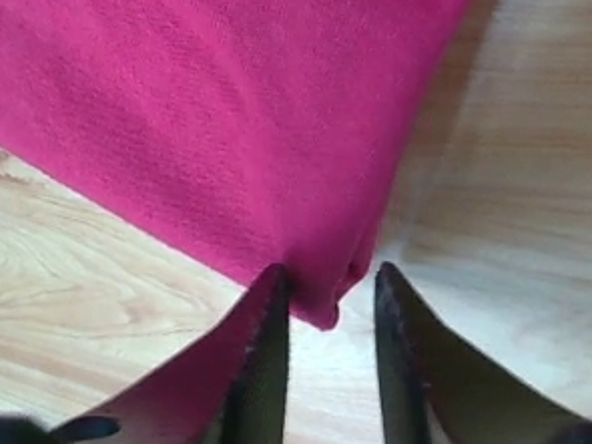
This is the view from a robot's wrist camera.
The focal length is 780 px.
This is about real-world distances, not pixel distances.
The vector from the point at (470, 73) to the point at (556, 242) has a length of 3 centimetres.
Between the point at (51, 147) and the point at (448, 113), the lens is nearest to the point at (448, 113).
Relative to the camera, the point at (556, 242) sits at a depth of 13 centimetres.
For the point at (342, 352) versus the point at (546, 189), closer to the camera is the point at (546, 189).
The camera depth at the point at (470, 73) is 12 centimetres.
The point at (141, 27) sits 14 centimetres from the camera.
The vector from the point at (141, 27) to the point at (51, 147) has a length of 4 centimetres.
